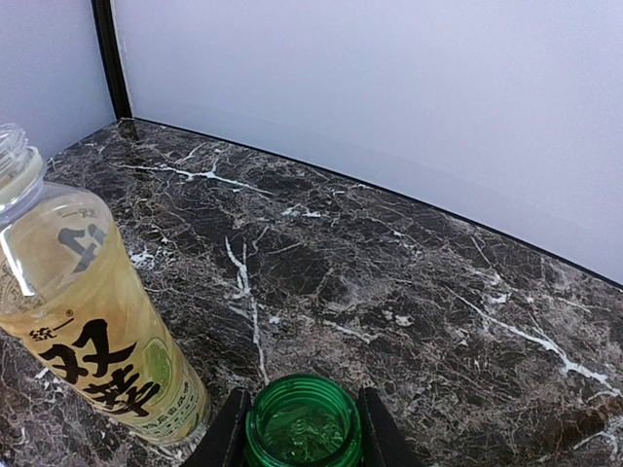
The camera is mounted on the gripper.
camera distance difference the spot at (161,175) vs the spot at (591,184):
16cm
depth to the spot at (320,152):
46cm
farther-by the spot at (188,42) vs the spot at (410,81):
12cm
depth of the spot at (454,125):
34cm
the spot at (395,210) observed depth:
38cm
